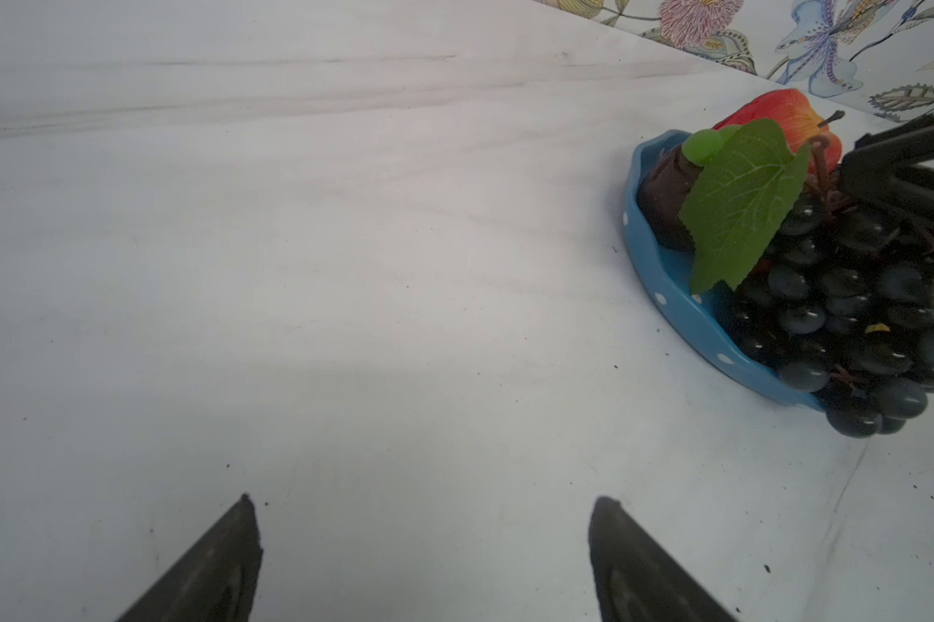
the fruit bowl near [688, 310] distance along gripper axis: 5.0 inches
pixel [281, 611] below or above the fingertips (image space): below
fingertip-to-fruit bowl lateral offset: right: 5.5 inches
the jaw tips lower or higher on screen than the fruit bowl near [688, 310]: lower
